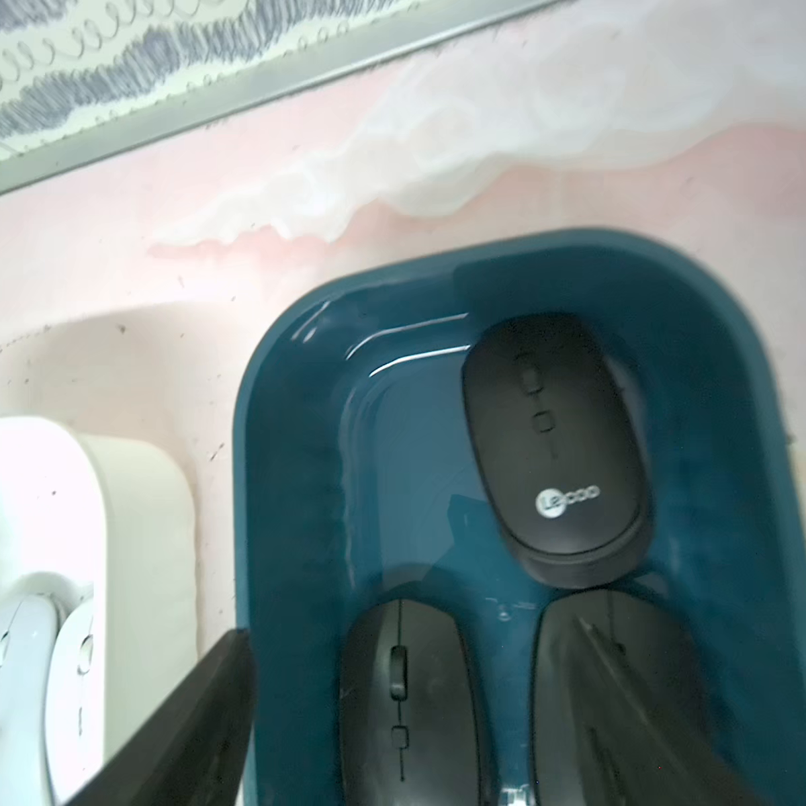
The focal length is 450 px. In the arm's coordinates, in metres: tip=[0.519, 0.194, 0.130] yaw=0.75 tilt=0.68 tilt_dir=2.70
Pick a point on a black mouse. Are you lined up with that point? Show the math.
Black mouse: at (551, 432)
Spot straight below the gripper: (476, 563)
Gap right in the picture: about 0.032 m
Gap up in the picture: about 0.049 m
Picture right, in the arm's axes = (cos(yaw), sin(yaw)) = (cos(0.75), sin(0.75)) = (0.732, 0.682)
Picture up, in the arm's axes = (-sin(yaw), cos(yaw)) = (-0.682, 0.732)
Move = gap right * picture right + gap up * picture up = 0.032 * (0.732, 0.682) + 0.049 * (-0.682, 0.732) = (-0.010, 0.058) m
New position = tip + move = (0.519, 0.194) + (-0.010, 0.058) = (0.509, 0.252) m
Distance to move = sqrt((-0.010)^2 + 0.058^2) = 0.059 m
Lined up (within 0.02 m)? 0.059 >= 0.02, so no
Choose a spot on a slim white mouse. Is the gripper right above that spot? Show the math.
Slim white mouse: at (9, 673)
Spot straight below the gripper: (476, 563)
Gap right in the picture: about -0.242 m
Gap up in the picture: about -0.063 m
Picture right, in the arm's axes = (cos(yaw), sin(yaw)) = (cos(0.75), sin(0.75)) = (0.732, 0.682)
Picture up, in the arm's axes = (-sin(yaw), cos(yaw)) = (-0.682, 0.732)
Move = gap right * picture right + gap up * picture up = -0.242 * (0.732, 0.682) + (-0.063) * (-0.682, 0.732) = (-0.134, -0.211) m
New position = tip + move = (0.519, 0.194) + (-0.134, -0.211) = (0.385, -0.017) m
Distance to move = sqrt((-0.134)^2 + (-0.211)^2) = 0.250 m
Lined up (within 0.02 m)? 0.250 >= 0.02, so no
